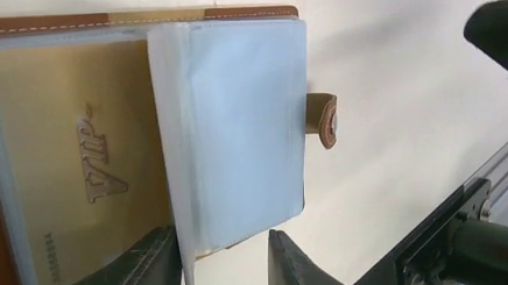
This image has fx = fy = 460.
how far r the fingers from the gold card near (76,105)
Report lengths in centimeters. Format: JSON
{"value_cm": 6.3}
